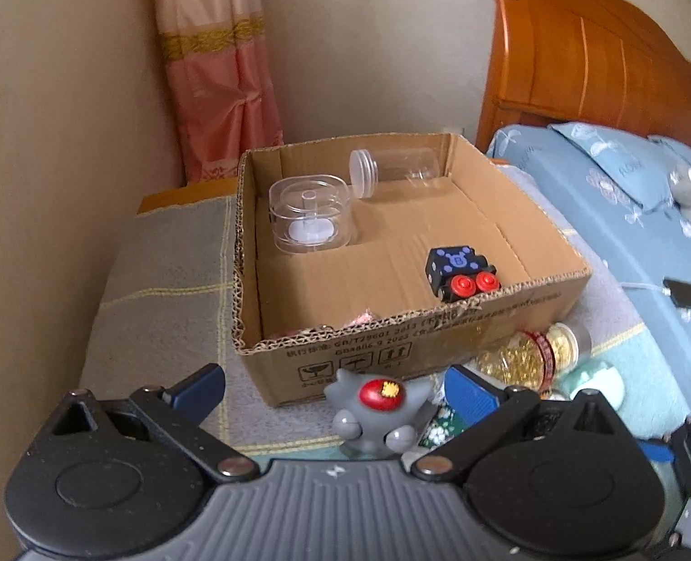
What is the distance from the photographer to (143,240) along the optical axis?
33.2 centimetres

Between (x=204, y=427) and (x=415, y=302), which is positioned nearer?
(x=204, y=427)

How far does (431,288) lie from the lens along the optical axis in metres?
0.27

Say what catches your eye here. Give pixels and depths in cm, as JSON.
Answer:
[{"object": "black toy block", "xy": [459, 269], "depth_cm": 25.0}]

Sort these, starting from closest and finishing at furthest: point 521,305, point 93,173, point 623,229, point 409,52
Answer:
point 521,305 → point 93,173 → point 623,229 → point 409,52

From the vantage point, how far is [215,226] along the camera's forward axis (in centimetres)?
34.7

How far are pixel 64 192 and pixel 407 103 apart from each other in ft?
3.35

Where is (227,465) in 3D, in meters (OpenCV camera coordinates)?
(-0.024, 0.038, 0.059)

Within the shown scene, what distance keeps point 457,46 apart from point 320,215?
38.97 inches

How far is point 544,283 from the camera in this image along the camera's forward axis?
7.51 inches

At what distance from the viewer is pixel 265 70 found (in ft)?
2.23

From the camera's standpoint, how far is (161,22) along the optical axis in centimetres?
44.8

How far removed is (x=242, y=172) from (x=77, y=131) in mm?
258

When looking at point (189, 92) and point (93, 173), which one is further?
point (189, 92)

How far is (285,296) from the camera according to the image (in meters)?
0.26

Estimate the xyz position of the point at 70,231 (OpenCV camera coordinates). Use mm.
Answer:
(-320, -60, 296)

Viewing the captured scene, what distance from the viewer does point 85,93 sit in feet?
0.98

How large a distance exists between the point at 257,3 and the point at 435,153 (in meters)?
0.59
